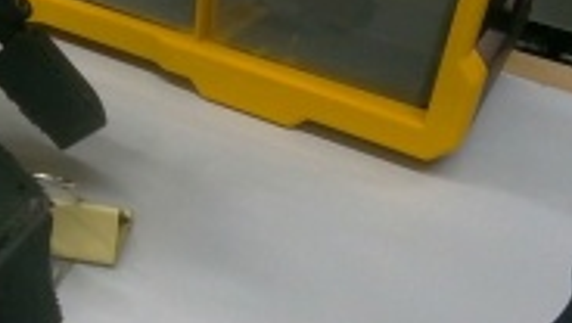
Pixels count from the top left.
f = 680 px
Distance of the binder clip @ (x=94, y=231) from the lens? Somewhere near 22.6 cm.
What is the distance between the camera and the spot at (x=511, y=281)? Around 25.3 cm.
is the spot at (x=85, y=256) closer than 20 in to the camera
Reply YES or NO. YES
